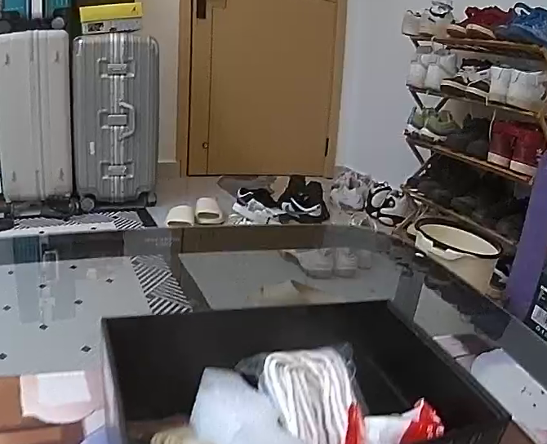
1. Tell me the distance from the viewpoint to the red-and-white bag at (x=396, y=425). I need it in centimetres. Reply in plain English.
The red-and-white bag at (x=396, y=425) lies at roughly 22.1 cm from the camera.
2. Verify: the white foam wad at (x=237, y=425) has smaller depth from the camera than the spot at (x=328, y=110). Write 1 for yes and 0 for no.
1
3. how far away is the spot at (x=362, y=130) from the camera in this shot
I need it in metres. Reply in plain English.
The depth of the spot at (x=362, y=130) is 2.727 m.
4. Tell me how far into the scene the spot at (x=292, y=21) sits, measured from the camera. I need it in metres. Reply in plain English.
The z-distance from the camera to the spot at (x=292, y=21) is 2.613 m.
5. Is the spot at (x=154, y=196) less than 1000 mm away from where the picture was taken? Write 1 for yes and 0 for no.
0
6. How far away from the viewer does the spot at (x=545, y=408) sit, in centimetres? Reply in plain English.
The spot at (x=545, y=408) appears at a camera distance of 34.5 cm.
